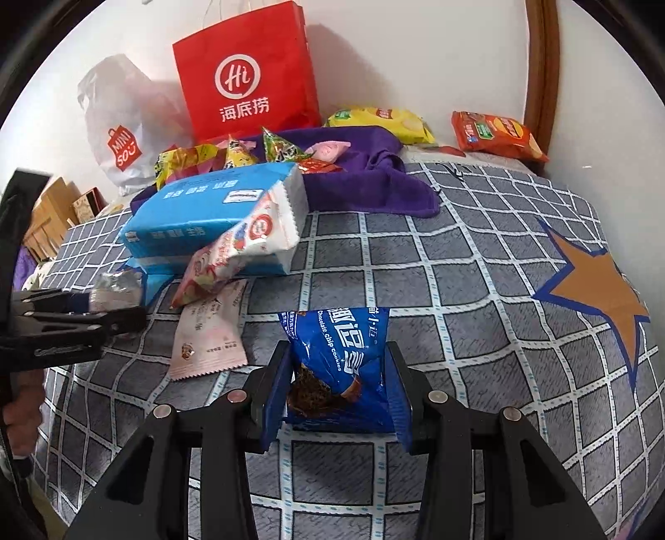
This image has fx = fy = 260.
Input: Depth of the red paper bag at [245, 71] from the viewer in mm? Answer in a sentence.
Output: The red paper bag at [245, 71] lies at roughly 285 mm from the camera.
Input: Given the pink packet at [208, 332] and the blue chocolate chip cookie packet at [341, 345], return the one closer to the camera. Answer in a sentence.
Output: Comparing the pink packet at [208, 332] and the blue chocolate chip cookie packet at [341, 345], the smaller distance from the camera belongs to the blue chocolate chip cookie packet.
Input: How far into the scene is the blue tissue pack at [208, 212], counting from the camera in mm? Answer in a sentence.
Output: The blue tissue pack at [208, 212] lies at roughly 153 mm from the camera.
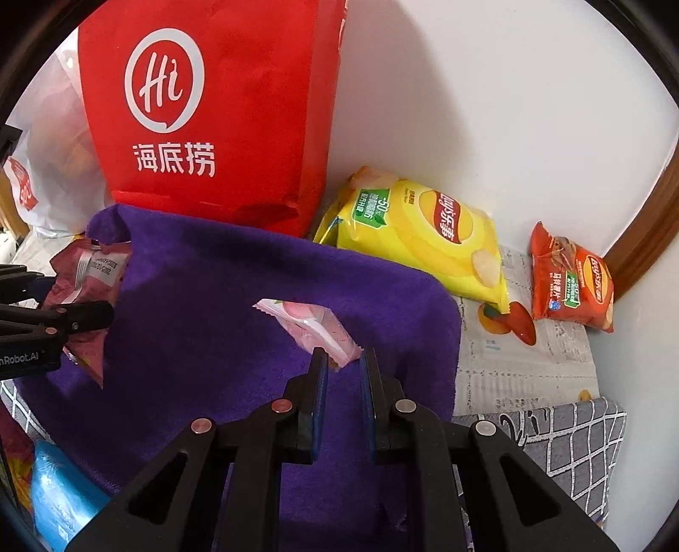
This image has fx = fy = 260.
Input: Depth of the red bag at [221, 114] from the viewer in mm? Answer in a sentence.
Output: The red bag at [221, 114] lies at roughly 122 mm from the camera.
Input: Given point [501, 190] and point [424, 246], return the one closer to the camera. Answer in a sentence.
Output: Comparing point [501, 190] and point [424, 246], the smaller distance from the camera belongs to point [424, 246].
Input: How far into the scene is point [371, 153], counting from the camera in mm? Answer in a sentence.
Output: Point [371, 153] lies at roughly 243 mm from the camera.
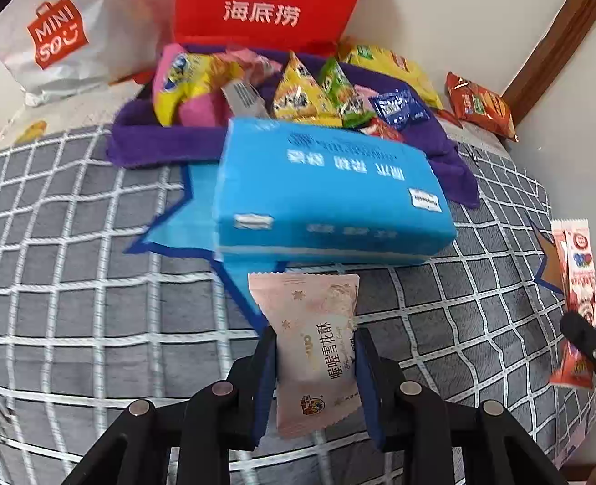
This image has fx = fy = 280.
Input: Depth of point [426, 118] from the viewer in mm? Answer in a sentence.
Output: Point [426, 118] lies at roughly 295 mm from the camera.
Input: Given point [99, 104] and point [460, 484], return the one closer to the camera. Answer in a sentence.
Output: Comparing point [99, 104] and point [460, 484], the smaller distance from the camera belongs to point [460, 484].
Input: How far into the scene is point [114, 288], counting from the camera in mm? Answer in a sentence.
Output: Point [114, 288] lies at roughly 153 mm from the camera.
